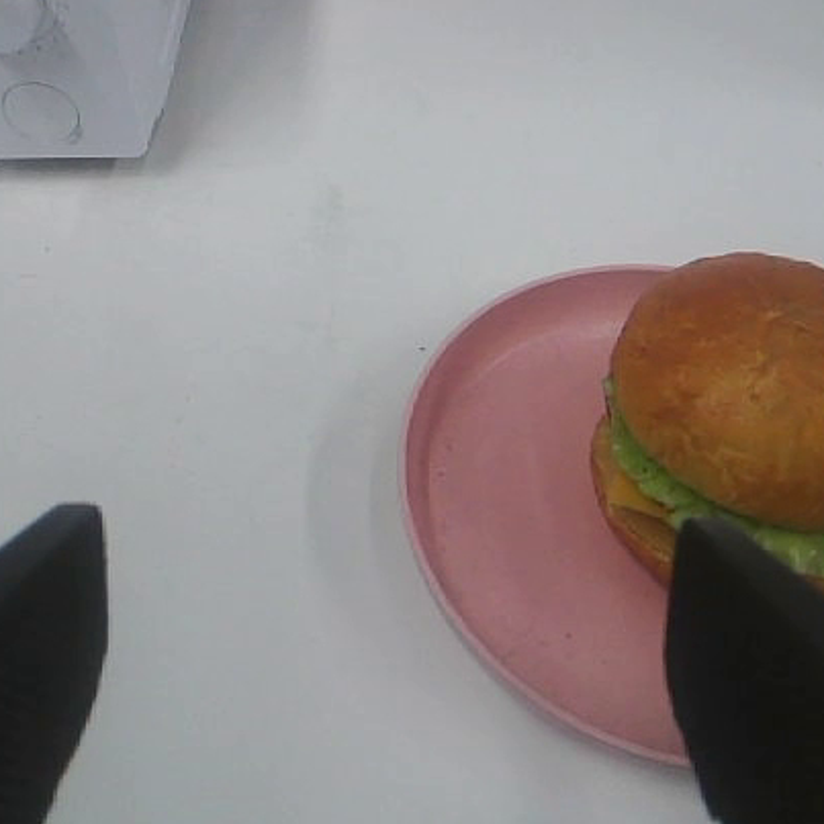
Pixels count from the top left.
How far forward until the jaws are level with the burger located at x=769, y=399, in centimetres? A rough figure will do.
19
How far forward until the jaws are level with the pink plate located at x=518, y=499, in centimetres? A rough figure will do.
24
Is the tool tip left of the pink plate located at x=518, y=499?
yes
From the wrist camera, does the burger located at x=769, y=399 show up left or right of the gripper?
right
